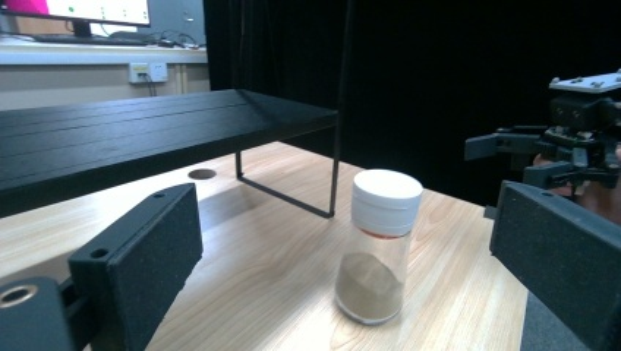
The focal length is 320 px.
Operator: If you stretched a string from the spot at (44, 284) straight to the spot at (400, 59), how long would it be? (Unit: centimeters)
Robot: Approximately 126.4 cm.
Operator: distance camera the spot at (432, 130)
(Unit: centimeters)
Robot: Approximately 116.6 cm.
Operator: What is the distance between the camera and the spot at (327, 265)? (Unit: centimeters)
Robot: Approximately 38.3 cm.
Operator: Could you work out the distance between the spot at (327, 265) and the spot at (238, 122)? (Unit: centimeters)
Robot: Approximately 19.7 cm.
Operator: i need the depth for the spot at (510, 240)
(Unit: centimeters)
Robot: Approximately 9.0 cm.
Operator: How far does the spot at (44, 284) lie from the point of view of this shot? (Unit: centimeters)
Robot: Approximately 5.6 cm.
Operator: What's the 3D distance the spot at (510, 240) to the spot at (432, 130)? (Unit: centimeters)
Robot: Approximately 115.9 cm.
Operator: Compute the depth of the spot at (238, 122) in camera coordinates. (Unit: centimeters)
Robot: Approximately 31.8 cm.
